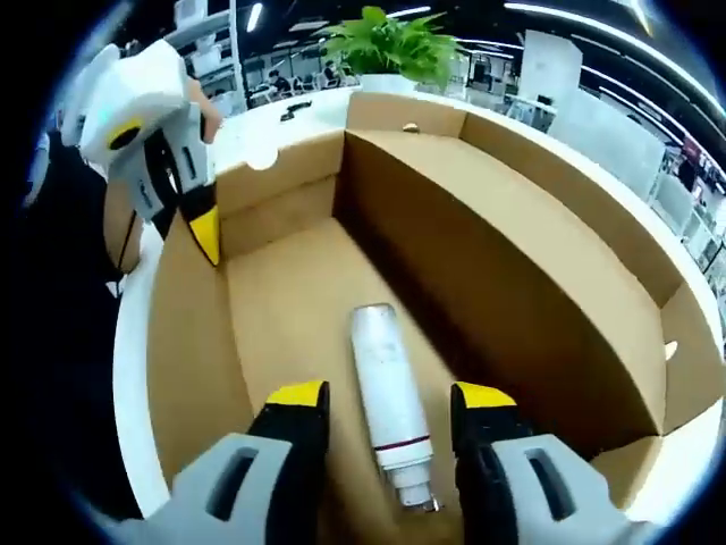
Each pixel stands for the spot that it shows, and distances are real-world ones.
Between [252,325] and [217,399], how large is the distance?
8.0cm

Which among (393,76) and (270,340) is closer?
(270,340)

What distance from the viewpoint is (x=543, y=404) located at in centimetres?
9.0

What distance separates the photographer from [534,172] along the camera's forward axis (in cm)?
18.4

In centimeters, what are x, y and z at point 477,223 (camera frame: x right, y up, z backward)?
(4.5, 2.5, -10.5)

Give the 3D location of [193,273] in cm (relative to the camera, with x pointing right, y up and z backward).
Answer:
(-12.9, 0.3, -12.7)

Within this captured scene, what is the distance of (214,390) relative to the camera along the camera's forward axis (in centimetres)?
9.6

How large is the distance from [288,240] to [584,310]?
242 mm

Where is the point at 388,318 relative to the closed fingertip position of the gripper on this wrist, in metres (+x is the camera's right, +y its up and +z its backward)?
(-0.007, 0.032, -0.007)

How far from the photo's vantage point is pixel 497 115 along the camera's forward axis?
0.68 metres

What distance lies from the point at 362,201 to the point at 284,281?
3.85 inches

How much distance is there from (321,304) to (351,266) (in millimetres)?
44

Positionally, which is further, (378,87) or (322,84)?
(322,84)

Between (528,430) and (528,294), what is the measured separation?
57 millimetres

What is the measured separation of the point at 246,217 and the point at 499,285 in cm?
20.9

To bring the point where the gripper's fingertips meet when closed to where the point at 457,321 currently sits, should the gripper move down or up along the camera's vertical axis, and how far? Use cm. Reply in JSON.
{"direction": "up", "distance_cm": 2.7}

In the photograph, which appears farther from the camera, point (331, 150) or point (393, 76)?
point (393, 76)

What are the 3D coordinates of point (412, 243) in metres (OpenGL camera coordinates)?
(0.021, 0.022, -0.160)

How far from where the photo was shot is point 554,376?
3.26 inches

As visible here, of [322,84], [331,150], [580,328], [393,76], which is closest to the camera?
[580,328]

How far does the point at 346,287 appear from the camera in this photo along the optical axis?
190 mm

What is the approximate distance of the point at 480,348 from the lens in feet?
0.43

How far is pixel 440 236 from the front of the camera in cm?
13.2

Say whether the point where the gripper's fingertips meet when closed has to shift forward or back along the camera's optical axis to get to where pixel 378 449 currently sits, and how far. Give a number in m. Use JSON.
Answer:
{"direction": "back", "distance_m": 0.038}

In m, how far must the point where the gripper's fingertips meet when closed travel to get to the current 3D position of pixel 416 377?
0.02

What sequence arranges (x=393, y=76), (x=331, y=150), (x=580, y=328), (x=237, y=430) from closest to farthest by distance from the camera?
(x=580, y=328) → (x=237, y=430) → (x=331, y=150) → (x=393, y=76)

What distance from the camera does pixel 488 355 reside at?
4.95 inches
